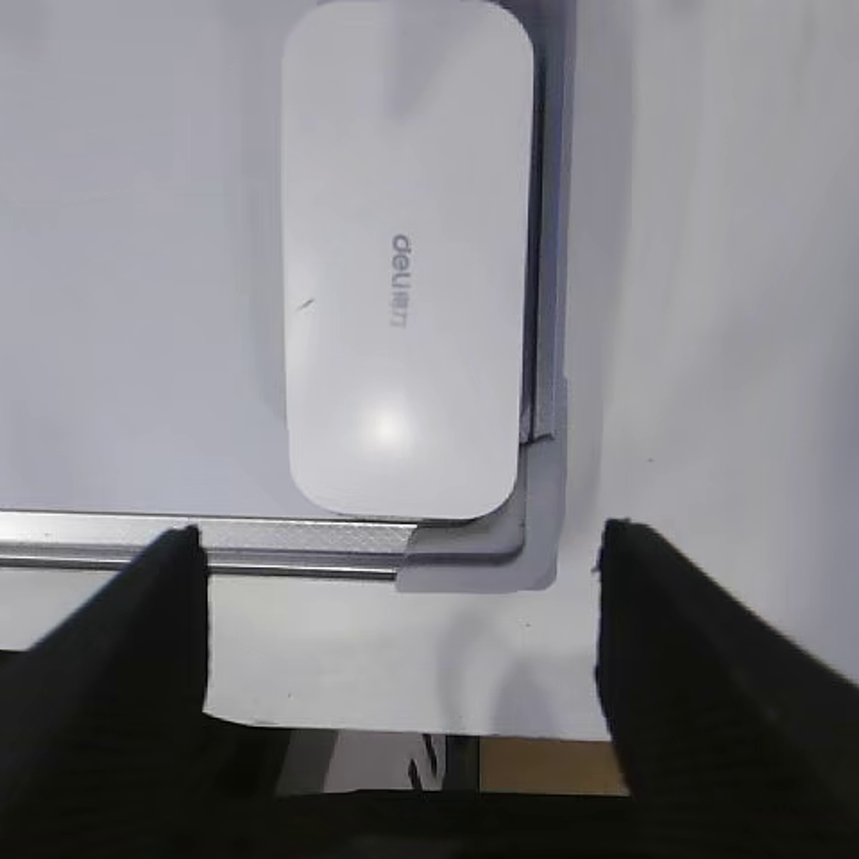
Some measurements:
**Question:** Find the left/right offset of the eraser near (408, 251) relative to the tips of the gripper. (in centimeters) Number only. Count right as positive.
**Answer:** 0.5

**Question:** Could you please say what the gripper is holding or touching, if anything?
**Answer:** Nothing

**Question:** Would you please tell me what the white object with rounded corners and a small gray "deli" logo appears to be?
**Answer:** It appears to be a whiteboard eraser.

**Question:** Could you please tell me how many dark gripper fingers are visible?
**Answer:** Two gripper fingers

